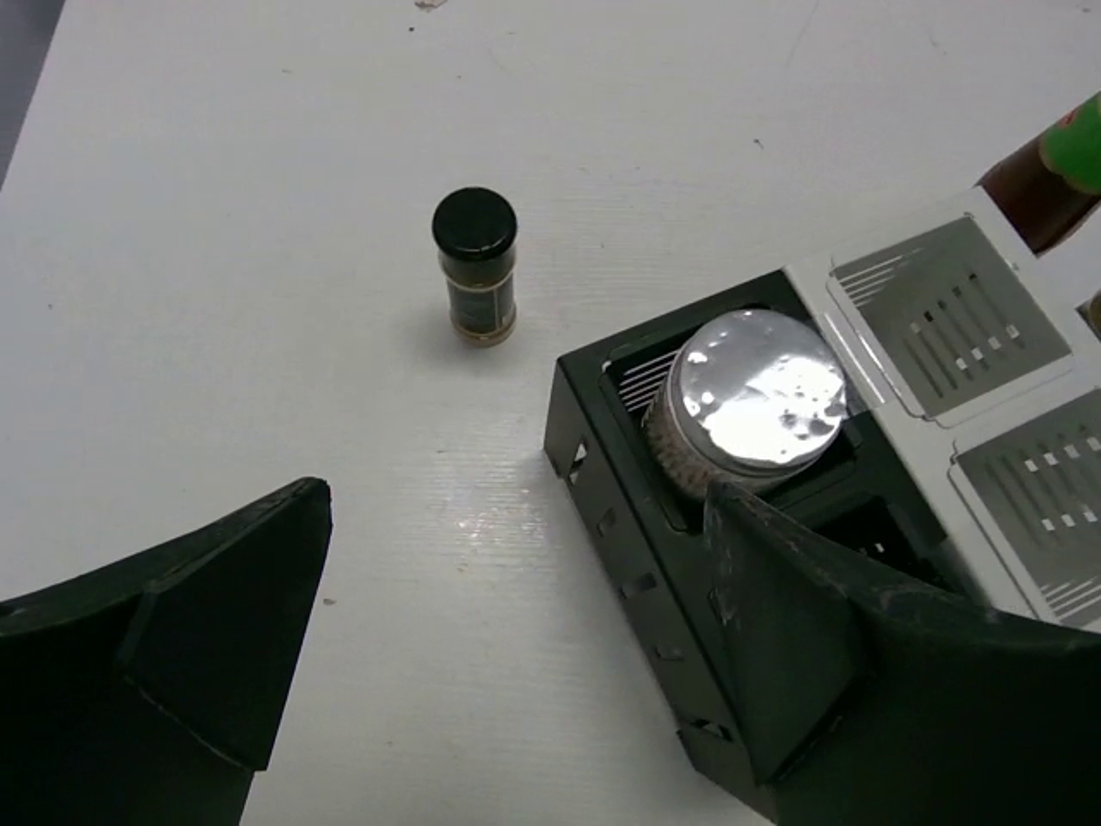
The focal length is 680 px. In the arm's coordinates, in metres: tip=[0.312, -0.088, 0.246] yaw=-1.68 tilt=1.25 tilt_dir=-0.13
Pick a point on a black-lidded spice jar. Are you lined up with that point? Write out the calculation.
Black-lidded spice jar: pixel (475, 219)
Going straight down, the gripper lands at: (499, 604)
Offset right in the picture ≈ -0.017 m
Offset up in the picture ≈ 0.166 m
Picture right, in the arm's axes = (cos(yaw), sin(yaw)) = (cos(-1.68), sin(-1.68)) = (-0.109, -0.994)
Picture up, in the arm's axes = (-sin(yaw), cos(yaw)) = (0.994, -0.109)
Move = offset right × picture right + offset up × picture up = -0.017 × (-0.109, -0.994) + 0.166 × (0.994, -0.109) = (0.167, -0.001) m
New position = tip + move = (0.312, -0.088) + (0.167, -0.001) = (0.479, -0.089) m
Distance to move = √(0.167² + (-0.001)²) = 0.167 m
Lined up (within 0.02 m)? 0.167 ≥ 0.02, so no
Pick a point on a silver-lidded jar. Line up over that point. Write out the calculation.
Silver-lidded jar: pixel (747, 408)
Going straight down, the gripper lands at: (499, 604)
Offset right in the picture ≈ 0.078 m
Offset up in the picture ≈ 0.045 m
Picture right, in the arm's axes = (cos(yaw), sin(yaw)) = (cos(-1.68), sin(-1.68)) = (-0.109, -0.994)
Picture up, in the arm's axes = (-sin(yaw), cos(yaw)) = (0.994, -0.109)
Move = offset right × picture right + offset up × picture up = 0.078 × (-0.109, -0.994) + 0.045 × (0.994, -0.109) = (0.036, -0.082) m
New position = tip + move = (0.312, -0.088) + (0.036, -0.082) = (0.348, -0.170) m
Distance to move = √(0.036² + (-0.082)²) = 0.090 m
Lined up already (within 0.02 m)? 0.090 ≥ 0.02, so no
